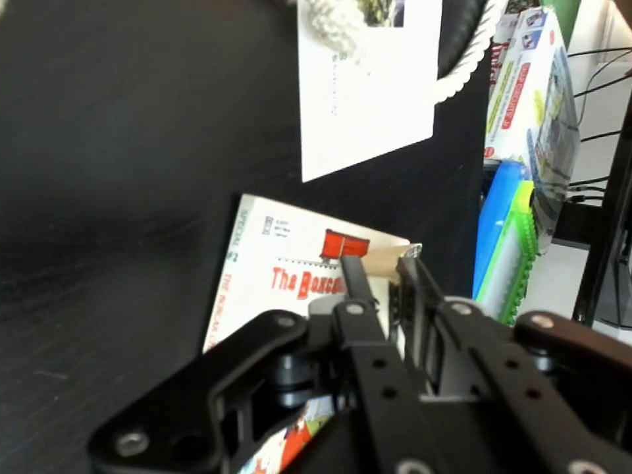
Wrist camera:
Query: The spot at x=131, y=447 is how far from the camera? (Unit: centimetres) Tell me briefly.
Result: In camera coordinates, the spot at x=131, y=447 has a depth of 7.9 cm.
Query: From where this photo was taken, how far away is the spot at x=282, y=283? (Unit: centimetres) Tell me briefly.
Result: Measured from the camera, the spot at x=282, y=283 is 19.8 cm away.
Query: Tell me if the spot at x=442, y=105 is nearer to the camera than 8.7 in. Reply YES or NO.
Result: NO
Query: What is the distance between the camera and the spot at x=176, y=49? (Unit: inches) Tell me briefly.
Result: The spot at x=176, y=49 lies at roughly 5.6 in from the camera.
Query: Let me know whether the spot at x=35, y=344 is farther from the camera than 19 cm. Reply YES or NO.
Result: NO
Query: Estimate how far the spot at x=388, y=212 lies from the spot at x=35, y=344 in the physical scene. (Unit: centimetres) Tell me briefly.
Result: Measured point to point, the spot at x=35, y=344 and the spot at x=388, y=212 are 19.4 cm apart.
